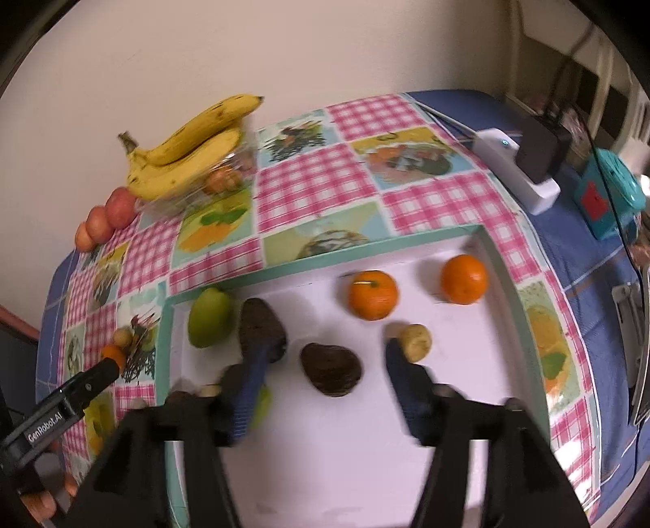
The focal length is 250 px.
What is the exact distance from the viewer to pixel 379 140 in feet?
0.91

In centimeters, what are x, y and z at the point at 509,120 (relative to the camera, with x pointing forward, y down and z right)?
(26.0, -25.9, 30.4)

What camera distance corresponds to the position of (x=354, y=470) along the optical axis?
135mm

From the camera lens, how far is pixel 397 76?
1.008ft

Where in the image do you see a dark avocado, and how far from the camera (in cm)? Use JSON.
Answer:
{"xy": [331, 370], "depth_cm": 14.6}

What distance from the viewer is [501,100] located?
0.29 m

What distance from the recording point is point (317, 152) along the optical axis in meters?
0.29

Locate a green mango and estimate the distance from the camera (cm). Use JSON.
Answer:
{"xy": [209, 313], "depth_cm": 17.9}

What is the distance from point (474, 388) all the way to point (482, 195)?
0.18m

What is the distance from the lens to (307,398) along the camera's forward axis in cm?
16.6

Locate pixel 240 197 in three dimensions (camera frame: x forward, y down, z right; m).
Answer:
(0.281, -0.099, -0.102)

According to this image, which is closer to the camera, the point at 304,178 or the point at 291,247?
the point at 291,247

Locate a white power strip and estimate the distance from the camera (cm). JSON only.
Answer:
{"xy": [516, 171], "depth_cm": 18.3}

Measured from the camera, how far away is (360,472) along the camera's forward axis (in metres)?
0.13

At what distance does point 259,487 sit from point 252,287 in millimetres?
170

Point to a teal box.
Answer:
(602,224)

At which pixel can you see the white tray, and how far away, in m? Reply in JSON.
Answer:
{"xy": [325, 256], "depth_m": 0.184}

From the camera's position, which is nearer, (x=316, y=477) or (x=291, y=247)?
(x=316, y=477)

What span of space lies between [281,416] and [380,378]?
3.06 inches

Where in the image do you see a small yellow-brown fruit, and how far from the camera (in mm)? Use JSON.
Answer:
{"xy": [414, 343], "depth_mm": 147}

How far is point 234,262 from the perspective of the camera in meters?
0.23

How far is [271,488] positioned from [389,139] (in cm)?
38.6

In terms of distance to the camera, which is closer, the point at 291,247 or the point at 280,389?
the point at 280,389
